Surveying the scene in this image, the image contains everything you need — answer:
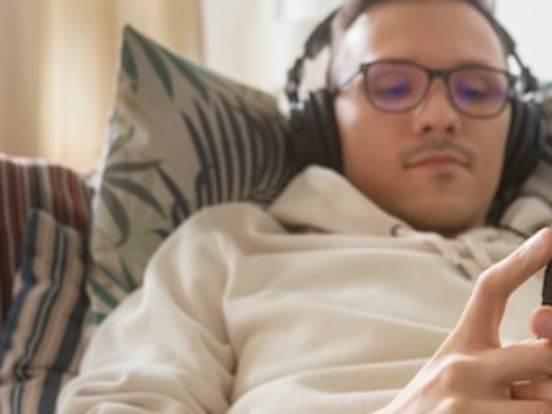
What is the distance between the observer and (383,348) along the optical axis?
51.6 inches

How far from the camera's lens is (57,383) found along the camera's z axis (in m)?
1.66

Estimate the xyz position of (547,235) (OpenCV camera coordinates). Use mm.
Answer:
(181, 19, 999)

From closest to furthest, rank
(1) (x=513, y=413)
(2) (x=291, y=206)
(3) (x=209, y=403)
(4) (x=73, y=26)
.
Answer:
1. (1) (x=513, y=413)
2. (3) (x=209, y=403)
3. (2) (x=291, y=206)
4. (4) (x=73, y=26)

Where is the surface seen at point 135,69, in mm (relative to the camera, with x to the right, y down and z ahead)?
(-159, -156, 1727)

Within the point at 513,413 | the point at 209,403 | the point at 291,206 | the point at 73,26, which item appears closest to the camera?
the point at 513,413

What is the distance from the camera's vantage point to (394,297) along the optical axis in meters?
1.39

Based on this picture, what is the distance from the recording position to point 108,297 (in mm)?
1646

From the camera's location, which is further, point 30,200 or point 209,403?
point 30,200

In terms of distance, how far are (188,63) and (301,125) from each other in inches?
6.8

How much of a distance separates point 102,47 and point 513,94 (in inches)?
77.1

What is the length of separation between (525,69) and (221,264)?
0.45 meters

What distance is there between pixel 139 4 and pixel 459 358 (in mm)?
2509

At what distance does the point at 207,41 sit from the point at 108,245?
217cm

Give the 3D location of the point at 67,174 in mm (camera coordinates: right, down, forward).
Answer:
(-252, -39, 1839)

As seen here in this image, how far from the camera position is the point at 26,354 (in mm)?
1664

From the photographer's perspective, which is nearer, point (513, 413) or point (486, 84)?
point (513, 413)

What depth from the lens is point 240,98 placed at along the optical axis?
176cm

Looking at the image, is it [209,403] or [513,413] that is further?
[209,403]

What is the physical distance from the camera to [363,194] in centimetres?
161

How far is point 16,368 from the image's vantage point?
166 cm

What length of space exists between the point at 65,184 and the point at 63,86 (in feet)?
5.41

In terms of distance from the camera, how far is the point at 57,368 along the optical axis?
167 cm
